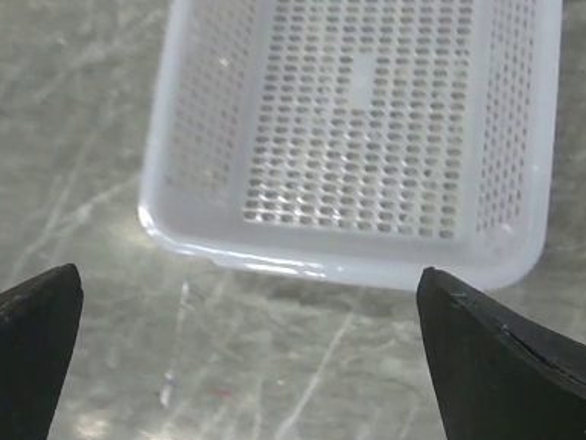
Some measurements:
> Is the camera closer to point (x=469, y=314) than to point (x=95, y=390)? Write 1 for yes and 0 for no.
1
> distance from camera to point (x=293, y=34) (mm)? A rough figure will do.
530mm
> Depth to point (x=556, y=422), please. Answer in mm. A rough figure will do.
81mm
> Estimate the distance between the camera and point (x=49, y=233). Answer in mm. A rough figure will do.
543mm
